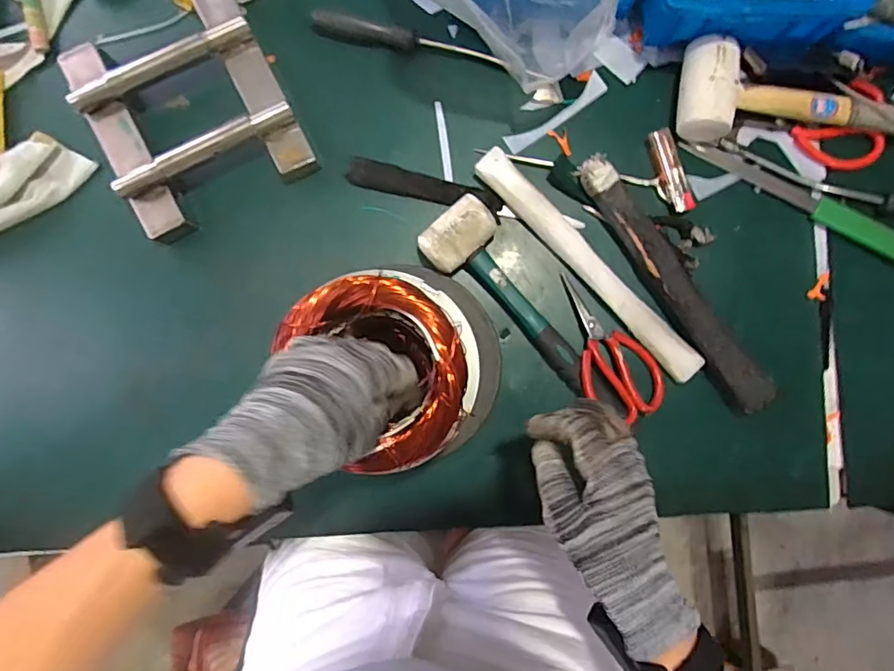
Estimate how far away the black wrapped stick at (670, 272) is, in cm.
53.1
